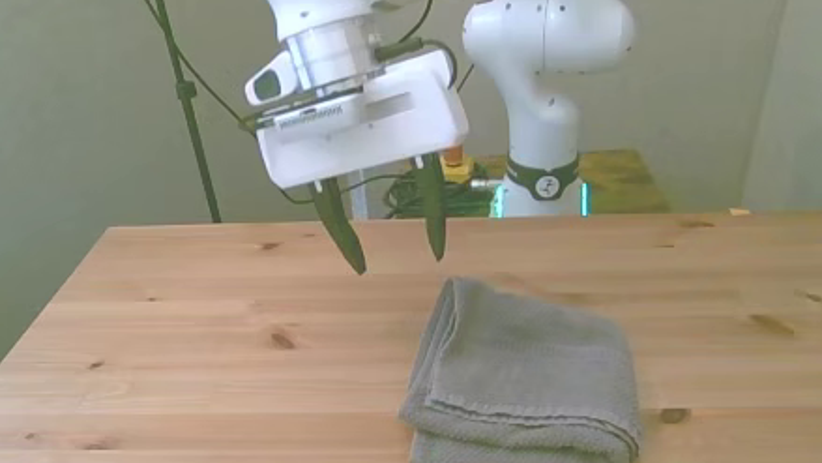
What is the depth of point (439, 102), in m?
0.62
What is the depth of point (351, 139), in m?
0.67
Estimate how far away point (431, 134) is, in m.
0.64
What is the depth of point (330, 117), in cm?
67.1
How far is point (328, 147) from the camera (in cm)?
67.9
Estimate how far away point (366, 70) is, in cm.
63.6
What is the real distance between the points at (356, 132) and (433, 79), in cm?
8.8
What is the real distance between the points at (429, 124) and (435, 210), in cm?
8.4
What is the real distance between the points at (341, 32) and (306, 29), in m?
0.03
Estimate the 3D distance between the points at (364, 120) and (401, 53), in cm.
6.7
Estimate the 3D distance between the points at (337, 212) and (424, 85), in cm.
15.6
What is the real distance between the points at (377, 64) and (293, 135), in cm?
10.9
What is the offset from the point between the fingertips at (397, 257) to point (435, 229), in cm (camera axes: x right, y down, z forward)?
3.6, -2.5, -3.4
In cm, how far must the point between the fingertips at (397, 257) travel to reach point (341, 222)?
6.4
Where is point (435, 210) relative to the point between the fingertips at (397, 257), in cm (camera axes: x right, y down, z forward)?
3.6, -4.2, -3.5
